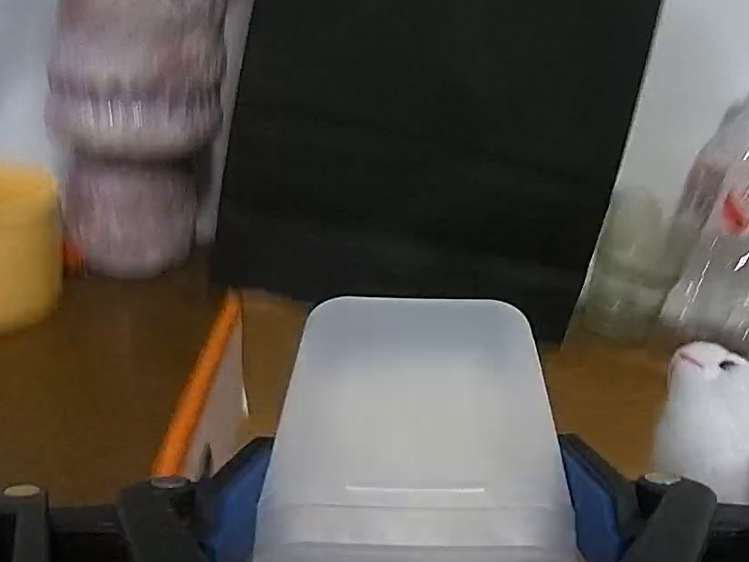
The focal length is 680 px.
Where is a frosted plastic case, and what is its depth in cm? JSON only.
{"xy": [413, 500], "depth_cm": 11.5}
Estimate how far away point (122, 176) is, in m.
0.431
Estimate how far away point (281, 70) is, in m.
0.403
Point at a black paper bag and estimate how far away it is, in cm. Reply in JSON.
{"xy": [448, 42], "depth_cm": 40.0}
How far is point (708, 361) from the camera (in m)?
0.187
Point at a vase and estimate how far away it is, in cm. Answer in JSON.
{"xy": [138, 60], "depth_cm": 38.5}
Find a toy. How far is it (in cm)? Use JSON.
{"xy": [744, 426], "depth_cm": 16.3}
